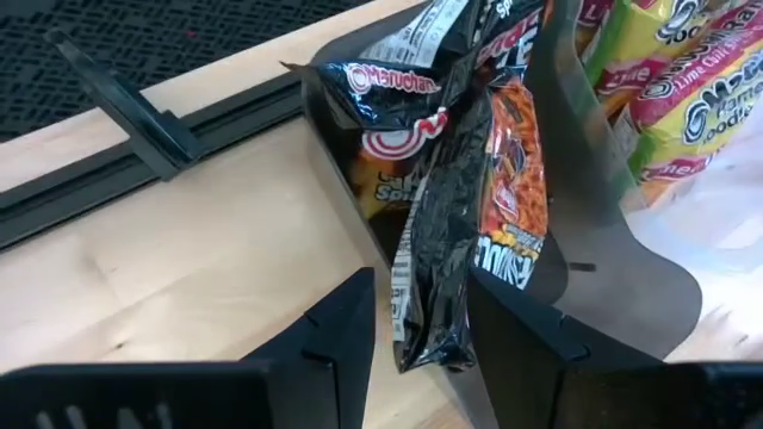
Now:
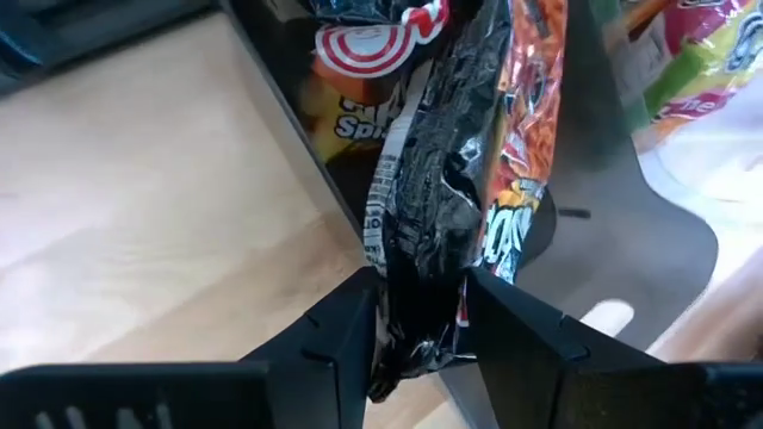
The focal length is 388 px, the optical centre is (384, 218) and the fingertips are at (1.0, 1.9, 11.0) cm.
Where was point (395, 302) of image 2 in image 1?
[413, 314]
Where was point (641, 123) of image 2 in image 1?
[629, 185]
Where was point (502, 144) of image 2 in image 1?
[491, 192]
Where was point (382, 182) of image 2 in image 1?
[406, 231]
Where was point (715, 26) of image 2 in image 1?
[663, 112]
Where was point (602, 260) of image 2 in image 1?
[608, 309]
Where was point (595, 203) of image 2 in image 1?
[599, 257]
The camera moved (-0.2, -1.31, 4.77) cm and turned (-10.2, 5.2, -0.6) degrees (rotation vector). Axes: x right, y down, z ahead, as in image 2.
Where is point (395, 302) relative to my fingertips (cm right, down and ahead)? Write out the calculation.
In image 1: (413, 314)
Lens distortion: small
Without the rotation = (413, 314) rotated by (10.2, -5.2, 0.6) degrees = (377, 243)
Disparity in y = 243 - 302 = -59 px
Pixels from centre = 243 - 218 = 25 px
Depth = (focal length * move down - pixels from centre * move ahead) / disparity = (388 * (-1.31) - 25 * 4.77) / (-59) = (-508.28 - 119.25) / (-59) = -627.53 / (-59) = 10.6 cm
Right of the camera = (x - centre x) * depth / focal length = (395 - 384) * 10.6 / 388 = 0.3 cm
Down from the camera = (y - centre y) * depth / focal length = (302 - 218) * 10.6 / 388 = 2.3 cm
From the fingertips = (right, down, depth) - fingertips = (0.3, 2.3, 10.6) - (1.0, 1.9, 11.0) = (-0.7, 0.4, -0.4) cm
Would closing now pinch that exact spot? yes
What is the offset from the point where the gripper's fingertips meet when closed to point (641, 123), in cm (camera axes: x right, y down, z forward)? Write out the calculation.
In image 1: (629, 185)
Lens distortion: small
Without the rotation = (629, 185) rotated by (10.2, -5.2, 0.6) degrees = (589, 120)
Disparity in x = 589 - 641 = -52 px
Pixels from centre = 589 - 384 = 205 px
Depth = (focal length * move right - pixels from centre * move ahead) / disparity = (388 * (-0.2) - 205 * 4.77) / (-52) = (-77.6 - 977.85) / (-52) = -1055.45 / (-52) = 20.3 cm
Right of the camera ≈ 13.6 cm
Down from the camera ≈ -5.1 cm
From the fingertips = (right, down, depth) - fingertips = (13.6, -5.1, 20.3) - (1.0, 1.9, 11.0) = (12.6, -7.0, 9.3) cm
Would closing now pinch that exact spot? no
